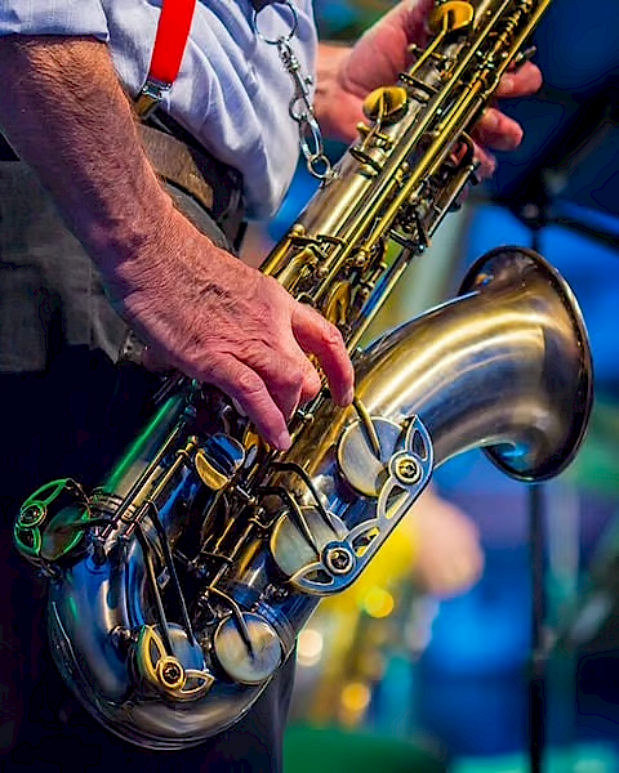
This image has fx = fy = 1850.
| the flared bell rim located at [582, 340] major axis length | 15.0 cm |
